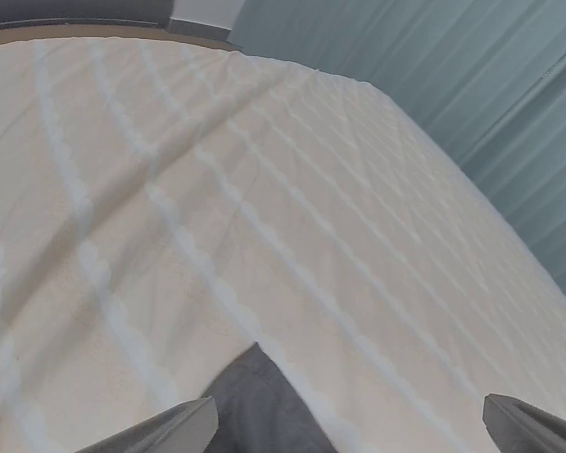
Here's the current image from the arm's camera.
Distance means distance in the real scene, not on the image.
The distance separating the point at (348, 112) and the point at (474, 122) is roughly 798mm.
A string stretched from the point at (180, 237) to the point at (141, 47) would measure 345mm.
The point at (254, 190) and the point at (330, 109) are 372mm apart.
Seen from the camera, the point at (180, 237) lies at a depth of 239mm.
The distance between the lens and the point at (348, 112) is 655mm.
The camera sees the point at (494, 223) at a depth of 701mm.
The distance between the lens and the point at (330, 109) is 600mm.
